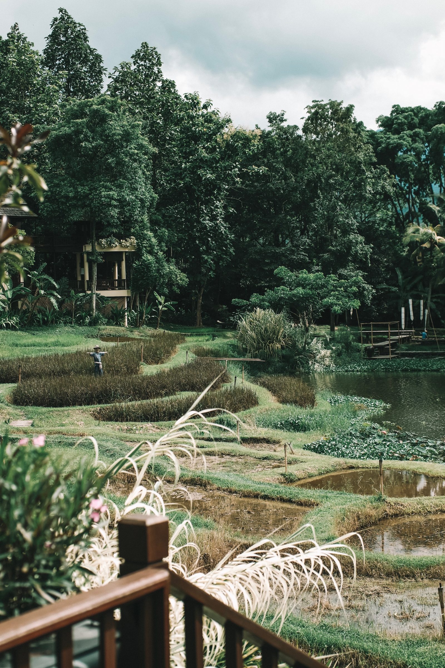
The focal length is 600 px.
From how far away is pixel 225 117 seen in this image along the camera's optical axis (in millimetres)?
28234

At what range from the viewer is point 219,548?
550 cm

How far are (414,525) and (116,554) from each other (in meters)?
5.37

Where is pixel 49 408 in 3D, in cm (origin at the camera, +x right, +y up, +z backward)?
(-353, -152, -1216)

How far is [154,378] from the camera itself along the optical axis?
47.2 ft

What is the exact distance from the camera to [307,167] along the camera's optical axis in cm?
2845

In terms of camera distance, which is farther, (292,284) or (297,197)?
(297,197)

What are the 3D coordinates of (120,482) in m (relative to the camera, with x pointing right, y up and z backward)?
(-1.40, -2.02, -8.14)

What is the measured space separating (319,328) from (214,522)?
21.6m

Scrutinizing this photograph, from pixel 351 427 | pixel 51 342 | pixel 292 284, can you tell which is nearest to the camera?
pixel 351 427

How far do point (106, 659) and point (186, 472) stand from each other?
748cm

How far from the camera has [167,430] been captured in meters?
11.0

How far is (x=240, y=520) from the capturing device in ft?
22.5

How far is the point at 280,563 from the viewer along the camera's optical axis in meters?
2.65

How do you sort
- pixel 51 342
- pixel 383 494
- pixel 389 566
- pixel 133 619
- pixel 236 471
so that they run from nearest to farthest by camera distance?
pixel 133 619 < pixel 389 566 < pixel 383 494 < pixel 236 471 < pixel 51 342

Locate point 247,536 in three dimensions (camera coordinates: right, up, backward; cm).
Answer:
(26, -209, -617)

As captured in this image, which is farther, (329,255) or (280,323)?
(329,255)

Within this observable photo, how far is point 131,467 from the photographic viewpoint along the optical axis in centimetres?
754

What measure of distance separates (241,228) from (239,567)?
28744 millimetres

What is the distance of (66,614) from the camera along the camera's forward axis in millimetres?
1079

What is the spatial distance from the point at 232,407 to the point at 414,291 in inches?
825

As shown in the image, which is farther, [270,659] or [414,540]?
[414,540]

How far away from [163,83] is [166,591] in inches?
1263
